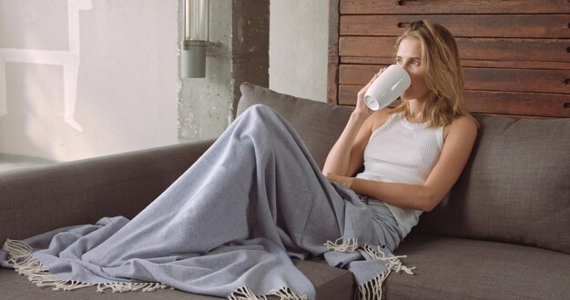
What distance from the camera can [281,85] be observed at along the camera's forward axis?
503 cm

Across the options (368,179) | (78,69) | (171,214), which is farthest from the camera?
(78,69)

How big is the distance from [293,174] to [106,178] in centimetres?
57

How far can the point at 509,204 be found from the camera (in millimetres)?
2193

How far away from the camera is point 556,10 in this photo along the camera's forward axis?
3.43 metres

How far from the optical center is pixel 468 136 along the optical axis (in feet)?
7.48

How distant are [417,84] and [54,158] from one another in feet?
14.4

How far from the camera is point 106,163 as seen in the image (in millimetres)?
2318

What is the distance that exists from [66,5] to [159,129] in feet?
3.91

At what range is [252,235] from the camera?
210 centimetres

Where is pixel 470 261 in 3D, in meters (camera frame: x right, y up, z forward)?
(0.47, -0.28, 2.05)

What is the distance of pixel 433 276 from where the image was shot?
6.35 ft

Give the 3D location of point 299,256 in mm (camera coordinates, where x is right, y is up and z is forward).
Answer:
(36, -274, 2068)

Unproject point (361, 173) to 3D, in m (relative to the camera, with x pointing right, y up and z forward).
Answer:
(0.23, -0.07, 2.44)

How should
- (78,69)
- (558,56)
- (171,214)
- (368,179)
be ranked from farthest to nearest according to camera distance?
(78,69), (558,56), (368,179), (171,214)

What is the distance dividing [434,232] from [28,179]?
3.73ft

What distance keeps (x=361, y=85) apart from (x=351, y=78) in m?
0.07

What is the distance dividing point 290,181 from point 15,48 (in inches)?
185

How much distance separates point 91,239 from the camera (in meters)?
2.05

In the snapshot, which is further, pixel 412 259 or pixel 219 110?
pixel 219 110

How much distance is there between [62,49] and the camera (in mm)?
5957

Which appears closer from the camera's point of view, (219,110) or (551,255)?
(551,255)

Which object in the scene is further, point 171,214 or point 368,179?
point 368,179
